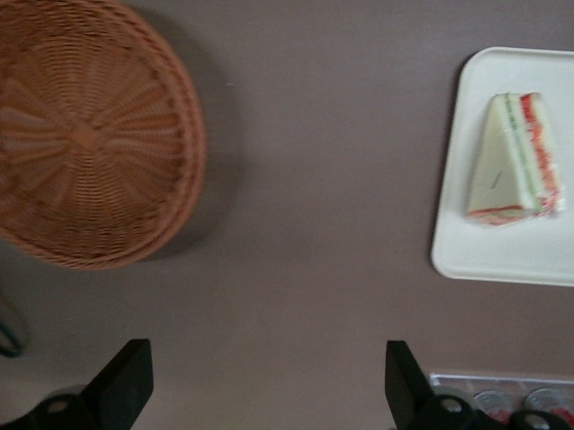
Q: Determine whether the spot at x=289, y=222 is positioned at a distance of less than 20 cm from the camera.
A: No
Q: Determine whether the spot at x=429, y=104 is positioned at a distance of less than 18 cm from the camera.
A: No
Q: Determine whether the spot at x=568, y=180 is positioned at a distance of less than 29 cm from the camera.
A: No
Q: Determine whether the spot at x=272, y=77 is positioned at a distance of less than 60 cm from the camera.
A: Yes
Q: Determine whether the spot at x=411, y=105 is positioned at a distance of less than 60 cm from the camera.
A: Yes
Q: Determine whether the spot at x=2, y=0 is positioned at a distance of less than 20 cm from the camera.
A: No
